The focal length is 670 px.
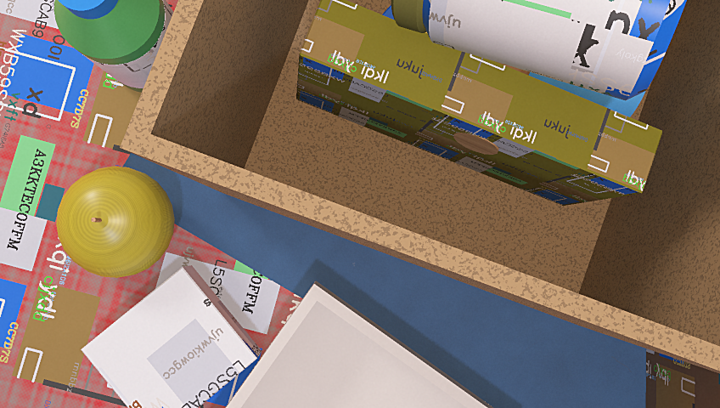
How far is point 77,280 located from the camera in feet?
1.476

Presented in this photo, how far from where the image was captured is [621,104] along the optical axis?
0.412m

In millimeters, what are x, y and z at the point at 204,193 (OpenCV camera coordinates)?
(-106, -7, 456)

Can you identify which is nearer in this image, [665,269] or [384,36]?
[384,36]

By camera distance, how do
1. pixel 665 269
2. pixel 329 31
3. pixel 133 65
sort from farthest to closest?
pixel 133 65
pixel 665 269
pixel 329 31

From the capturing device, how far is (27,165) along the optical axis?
1.486ft

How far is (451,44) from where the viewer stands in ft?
0.998

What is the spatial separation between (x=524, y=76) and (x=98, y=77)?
29.0 cm

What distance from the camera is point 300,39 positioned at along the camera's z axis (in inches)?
18.18

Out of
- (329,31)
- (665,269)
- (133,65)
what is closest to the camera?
(329,31)

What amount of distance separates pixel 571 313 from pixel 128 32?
27.1 centimetres

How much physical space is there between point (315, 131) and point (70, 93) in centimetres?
16.9

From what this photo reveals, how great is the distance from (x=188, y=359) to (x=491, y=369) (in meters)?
0.201

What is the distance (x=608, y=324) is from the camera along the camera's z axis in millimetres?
241

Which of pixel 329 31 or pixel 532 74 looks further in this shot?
pixel 532 74

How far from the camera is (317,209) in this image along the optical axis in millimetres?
239

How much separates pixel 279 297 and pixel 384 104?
0.172 m

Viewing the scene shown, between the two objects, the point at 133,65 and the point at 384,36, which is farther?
the point at 133,65

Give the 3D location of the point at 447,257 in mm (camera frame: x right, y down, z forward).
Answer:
(31, 19, 240)

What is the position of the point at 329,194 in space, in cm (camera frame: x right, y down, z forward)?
(-2.0, -0.7, 45.7)

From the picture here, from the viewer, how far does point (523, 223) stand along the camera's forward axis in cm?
46.1

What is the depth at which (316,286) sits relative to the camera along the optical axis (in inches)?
16.54
